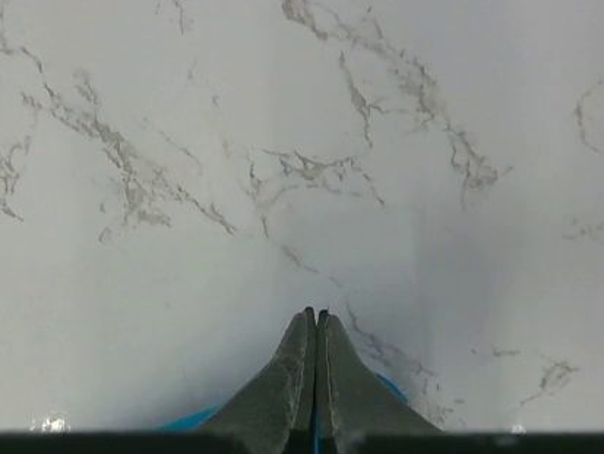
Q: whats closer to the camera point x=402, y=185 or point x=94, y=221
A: point x=402, y=185
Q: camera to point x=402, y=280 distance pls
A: 0.205 m
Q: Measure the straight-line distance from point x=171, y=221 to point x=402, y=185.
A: 0.094 m
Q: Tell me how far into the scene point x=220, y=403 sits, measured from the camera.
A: 0.220 m
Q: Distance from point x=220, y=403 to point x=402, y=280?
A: 0.085 m
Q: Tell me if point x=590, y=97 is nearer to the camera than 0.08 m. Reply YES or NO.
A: NO
